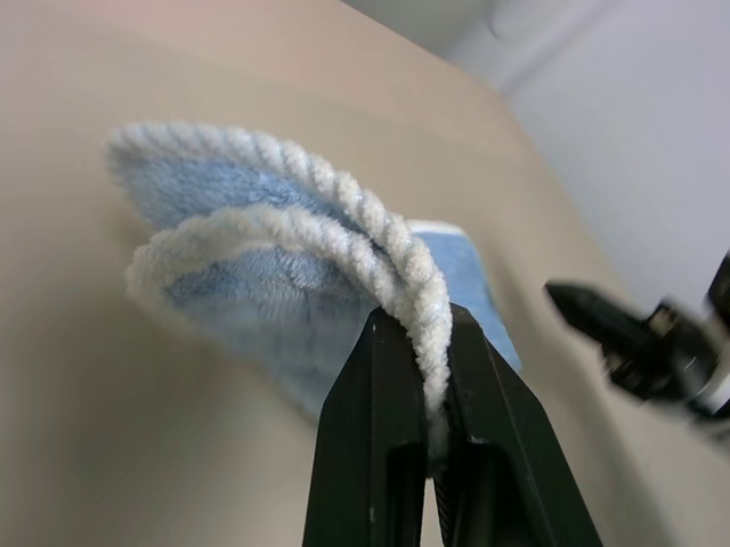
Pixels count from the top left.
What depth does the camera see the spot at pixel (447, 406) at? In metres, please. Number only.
0.065
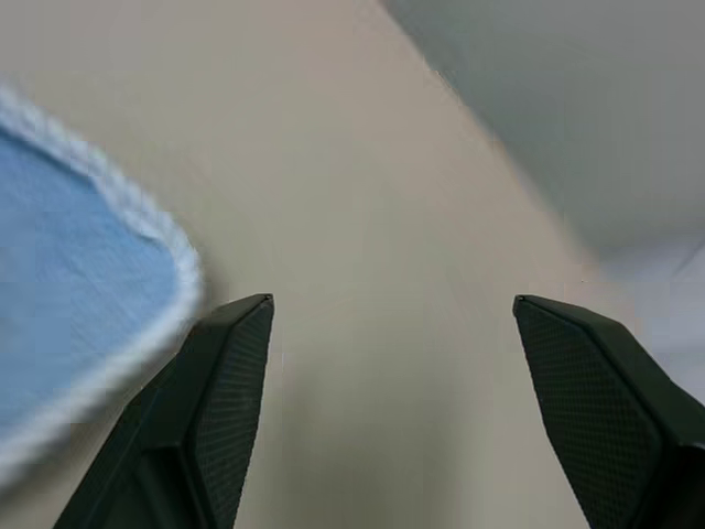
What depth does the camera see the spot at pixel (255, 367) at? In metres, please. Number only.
0.089
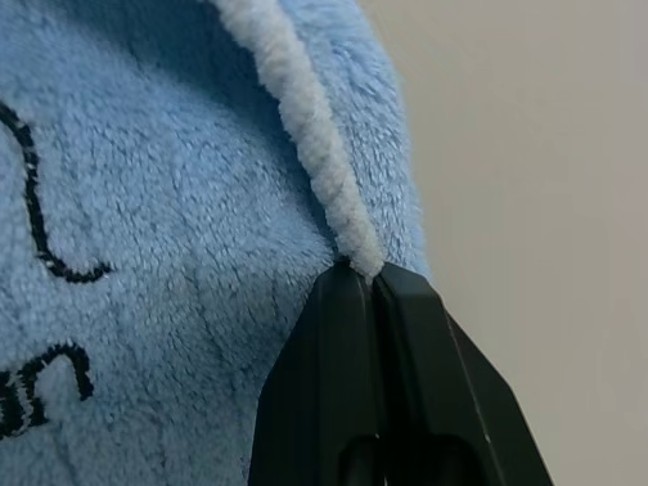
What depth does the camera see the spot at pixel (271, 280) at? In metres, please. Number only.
0.094
